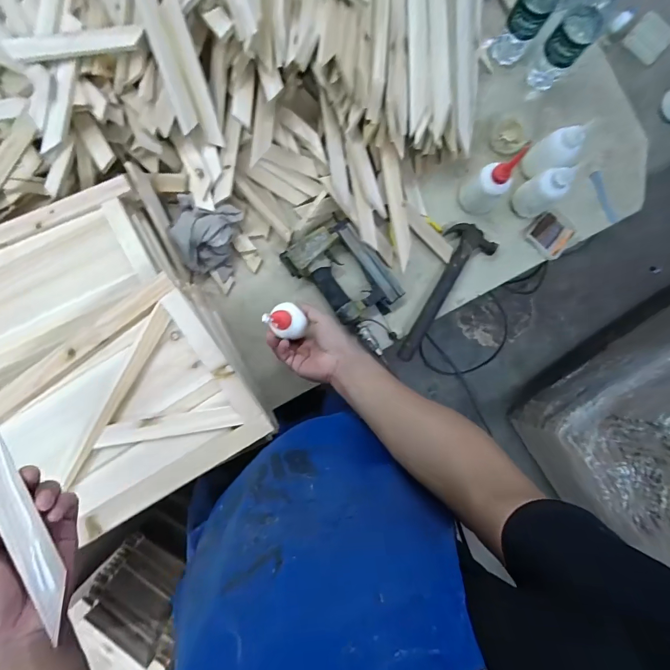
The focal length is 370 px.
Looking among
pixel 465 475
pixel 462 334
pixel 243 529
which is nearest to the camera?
pixel 243 529

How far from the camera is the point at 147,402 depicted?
0.504 m

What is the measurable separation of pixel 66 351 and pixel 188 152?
348mm

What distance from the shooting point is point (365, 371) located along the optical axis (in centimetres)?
50.1

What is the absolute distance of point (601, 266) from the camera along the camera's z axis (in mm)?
1447

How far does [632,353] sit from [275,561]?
4.297 ft

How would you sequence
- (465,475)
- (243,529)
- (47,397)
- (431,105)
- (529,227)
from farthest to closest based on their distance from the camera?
1. (529,227)
2. (431,105)
3. (47,397)
4. (465,475)
5. (243,529)

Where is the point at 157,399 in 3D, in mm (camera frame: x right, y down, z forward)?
(-240, 88, 506)

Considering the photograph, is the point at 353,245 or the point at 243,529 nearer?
the point at 243,529

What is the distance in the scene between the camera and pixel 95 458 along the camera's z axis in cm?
50.1

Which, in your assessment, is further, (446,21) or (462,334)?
(462,334)

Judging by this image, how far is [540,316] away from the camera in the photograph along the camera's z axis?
1458 millimetres

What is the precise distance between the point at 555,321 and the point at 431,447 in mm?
1257

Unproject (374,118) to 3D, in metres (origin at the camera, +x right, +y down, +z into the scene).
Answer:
(0.063, -0.345, 0.596)

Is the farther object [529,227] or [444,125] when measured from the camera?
[529,227]

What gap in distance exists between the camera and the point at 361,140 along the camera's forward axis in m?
0.618

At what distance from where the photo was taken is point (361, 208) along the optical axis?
0.654 m

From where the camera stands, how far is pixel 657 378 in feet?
3.327

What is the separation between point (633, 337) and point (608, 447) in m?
0.443

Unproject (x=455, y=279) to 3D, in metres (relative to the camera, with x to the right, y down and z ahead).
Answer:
(0.216, -0.099, 0.670)

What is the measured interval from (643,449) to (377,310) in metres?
0.813

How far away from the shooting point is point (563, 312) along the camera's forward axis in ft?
4.679

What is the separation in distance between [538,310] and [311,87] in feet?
3.968
